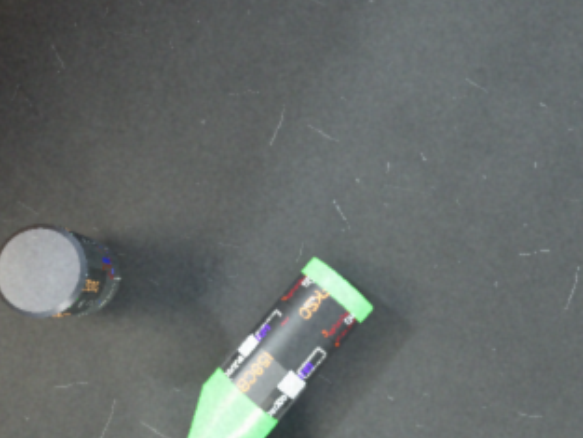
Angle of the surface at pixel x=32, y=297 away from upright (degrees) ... 90 degrees
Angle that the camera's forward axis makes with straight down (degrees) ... 7 degrees
